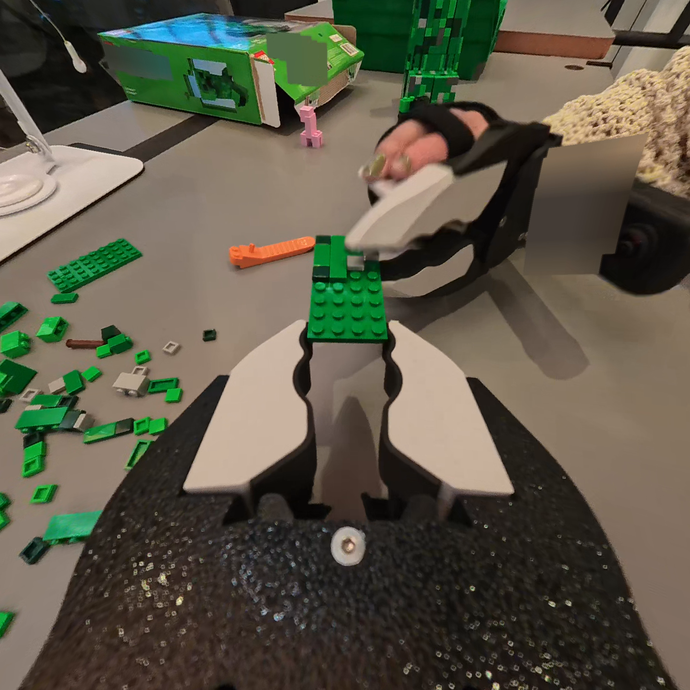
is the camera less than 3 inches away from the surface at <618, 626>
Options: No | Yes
Yes
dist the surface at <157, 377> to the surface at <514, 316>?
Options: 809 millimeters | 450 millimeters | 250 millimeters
250 millimeters
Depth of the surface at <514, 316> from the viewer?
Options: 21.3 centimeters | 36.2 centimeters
21.3 centimeters
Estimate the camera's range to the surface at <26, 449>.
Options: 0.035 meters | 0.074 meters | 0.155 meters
0.155 meters
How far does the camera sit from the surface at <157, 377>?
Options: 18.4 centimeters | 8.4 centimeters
18.4 centimeters
